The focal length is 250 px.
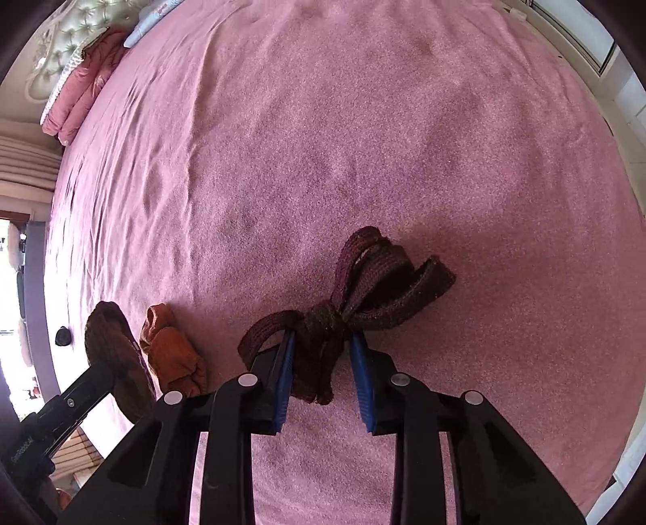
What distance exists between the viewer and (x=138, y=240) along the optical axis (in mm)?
212

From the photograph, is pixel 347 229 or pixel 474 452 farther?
pixel 347 229

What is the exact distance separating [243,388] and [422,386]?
60 millimetres

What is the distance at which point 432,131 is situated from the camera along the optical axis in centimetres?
11.4

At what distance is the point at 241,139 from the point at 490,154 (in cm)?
16.7

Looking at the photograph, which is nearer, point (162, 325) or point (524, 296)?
point (524, 296)

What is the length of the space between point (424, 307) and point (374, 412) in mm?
65

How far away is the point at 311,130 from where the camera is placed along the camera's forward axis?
0.460ft

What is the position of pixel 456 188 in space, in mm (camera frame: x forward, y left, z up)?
(111, -70, 43)

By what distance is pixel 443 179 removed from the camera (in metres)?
0.113

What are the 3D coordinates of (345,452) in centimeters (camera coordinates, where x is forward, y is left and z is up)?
(12.4, -1.5, -11.3)

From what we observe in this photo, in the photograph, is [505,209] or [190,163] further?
[190,163]

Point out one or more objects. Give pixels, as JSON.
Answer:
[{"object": "tufted headboard", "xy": [67, 42]}]

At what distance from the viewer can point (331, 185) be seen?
0.135 meters

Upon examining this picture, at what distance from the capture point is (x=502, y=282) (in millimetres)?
101

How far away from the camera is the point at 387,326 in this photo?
0.107m

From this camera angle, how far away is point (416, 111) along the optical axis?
0.384 feet

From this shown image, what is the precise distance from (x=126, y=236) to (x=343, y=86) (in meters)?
0.278
